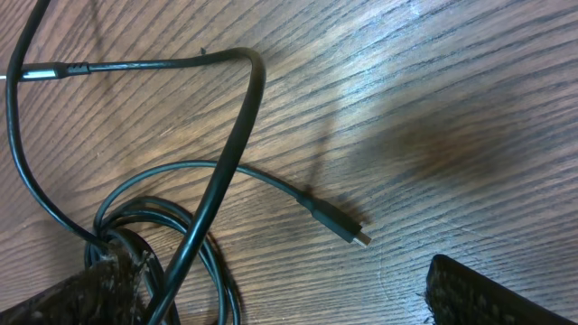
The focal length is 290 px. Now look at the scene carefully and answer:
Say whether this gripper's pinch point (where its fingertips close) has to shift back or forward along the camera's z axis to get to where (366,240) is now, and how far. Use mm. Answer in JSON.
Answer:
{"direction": "forward", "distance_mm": 50}

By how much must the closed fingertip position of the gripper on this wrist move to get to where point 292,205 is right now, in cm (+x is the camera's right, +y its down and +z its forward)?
(0.3, -1.1, 6.4)

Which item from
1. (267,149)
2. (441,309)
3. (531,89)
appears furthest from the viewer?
(267,149)

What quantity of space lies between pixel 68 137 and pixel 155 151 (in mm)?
86

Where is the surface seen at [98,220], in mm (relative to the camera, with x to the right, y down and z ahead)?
(-135, 43, 209)

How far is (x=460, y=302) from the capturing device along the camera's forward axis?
0.079 meters

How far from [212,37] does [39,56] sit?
5.96 inches

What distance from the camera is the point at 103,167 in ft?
0.688

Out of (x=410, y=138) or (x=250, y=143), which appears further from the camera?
(x=250, y=143)

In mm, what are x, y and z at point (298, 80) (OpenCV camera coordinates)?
(6, -39, 144)

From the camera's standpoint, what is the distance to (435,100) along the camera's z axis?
0.404 feet

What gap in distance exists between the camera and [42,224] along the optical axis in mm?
255

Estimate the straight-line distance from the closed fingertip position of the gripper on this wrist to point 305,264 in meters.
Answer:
0.074

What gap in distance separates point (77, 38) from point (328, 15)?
0.559 ft

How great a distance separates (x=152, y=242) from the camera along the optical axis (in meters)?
0.207

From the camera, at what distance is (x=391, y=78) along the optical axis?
0.419 ft

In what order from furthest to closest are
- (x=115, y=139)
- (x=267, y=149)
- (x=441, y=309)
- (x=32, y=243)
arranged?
(x=32, y=243) > (x=115, y=139) > (x=267, y=149) > (x=441, y=309)

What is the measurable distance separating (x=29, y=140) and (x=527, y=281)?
1.114 ft

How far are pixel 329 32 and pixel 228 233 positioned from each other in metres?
0.126

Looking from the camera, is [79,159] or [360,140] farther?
[79,159]

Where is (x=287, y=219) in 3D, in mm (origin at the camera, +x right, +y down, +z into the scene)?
(1, 32, 162)

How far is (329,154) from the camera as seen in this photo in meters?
0.146

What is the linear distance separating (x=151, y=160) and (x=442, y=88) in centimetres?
17.1

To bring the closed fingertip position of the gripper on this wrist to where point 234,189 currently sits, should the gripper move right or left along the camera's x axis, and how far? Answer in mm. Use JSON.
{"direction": "left", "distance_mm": 30}

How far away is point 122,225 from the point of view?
21.0cm

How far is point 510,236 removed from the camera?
0.123 meters
